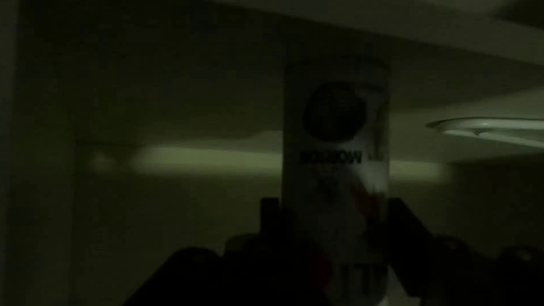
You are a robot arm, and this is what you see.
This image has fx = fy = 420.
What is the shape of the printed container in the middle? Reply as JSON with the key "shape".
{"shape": "cylinder"}
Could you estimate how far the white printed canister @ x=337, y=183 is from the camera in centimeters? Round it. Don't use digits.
Fourteen centimetres
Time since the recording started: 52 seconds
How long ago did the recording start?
52 seconds
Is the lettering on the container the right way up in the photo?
No, it's upside down.
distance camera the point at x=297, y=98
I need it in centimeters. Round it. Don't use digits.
Fifteen centimetres
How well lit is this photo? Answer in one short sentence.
The photo is very dark, with only dim light.
